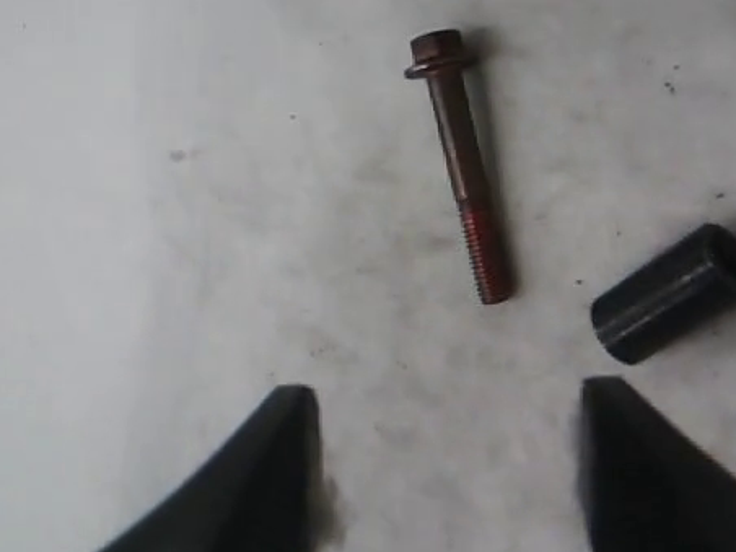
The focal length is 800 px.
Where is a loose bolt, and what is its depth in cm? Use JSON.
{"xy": [460, 166], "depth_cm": 21.2}
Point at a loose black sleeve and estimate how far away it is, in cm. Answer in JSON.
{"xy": [673, 293], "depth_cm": 16.7}
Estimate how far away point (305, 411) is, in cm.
10.7
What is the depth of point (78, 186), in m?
0.378
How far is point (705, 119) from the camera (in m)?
0.176
